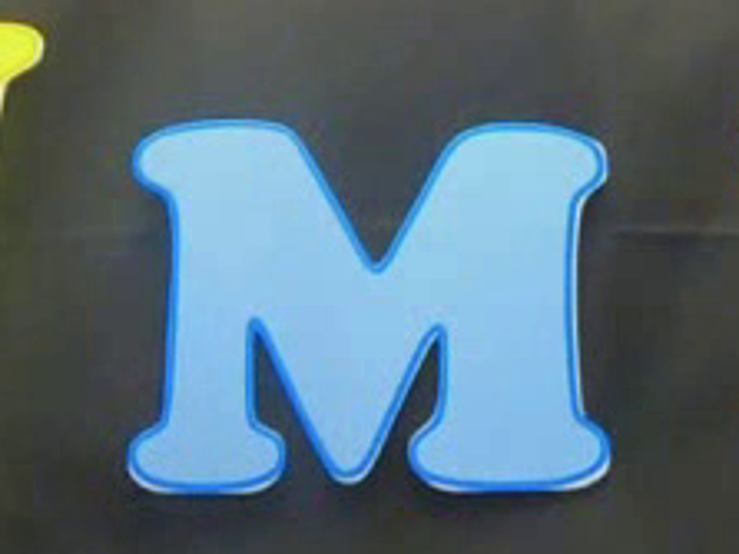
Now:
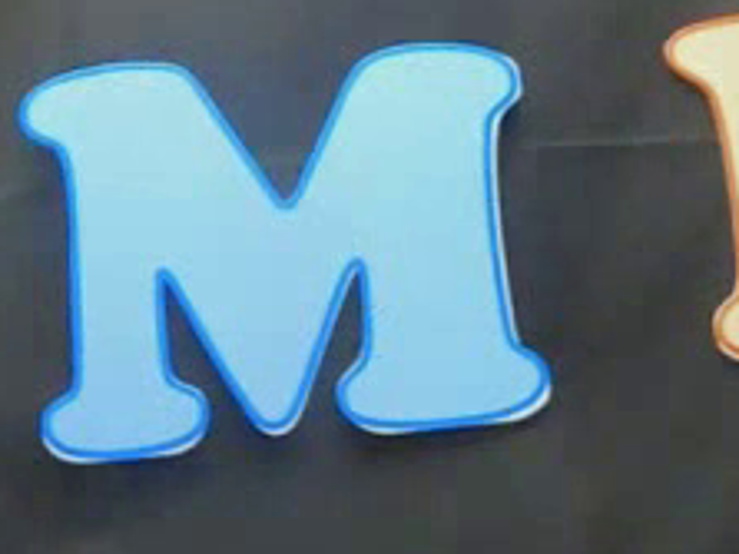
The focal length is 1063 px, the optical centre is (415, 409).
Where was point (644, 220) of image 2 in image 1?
[713, 308]
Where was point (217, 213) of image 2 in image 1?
[310, 270]
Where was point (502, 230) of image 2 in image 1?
[577, 308]
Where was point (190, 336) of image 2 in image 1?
[275, 384]
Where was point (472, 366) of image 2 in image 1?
[537, 434]
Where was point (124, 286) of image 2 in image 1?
[217, 331]
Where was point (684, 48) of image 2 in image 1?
out of view
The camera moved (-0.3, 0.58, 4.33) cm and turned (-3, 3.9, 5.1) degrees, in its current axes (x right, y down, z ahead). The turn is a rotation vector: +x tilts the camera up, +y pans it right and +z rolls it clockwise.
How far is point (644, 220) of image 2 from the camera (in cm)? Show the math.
In image 1: (713, 308)
Lens distortion: too large to triangulate
Depth ≈ 71.7 cm
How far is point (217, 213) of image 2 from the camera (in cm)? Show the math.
In image 1: (310, 270)
Lens distortion: too large to triangulate
Depth ≈ 67.8 cm
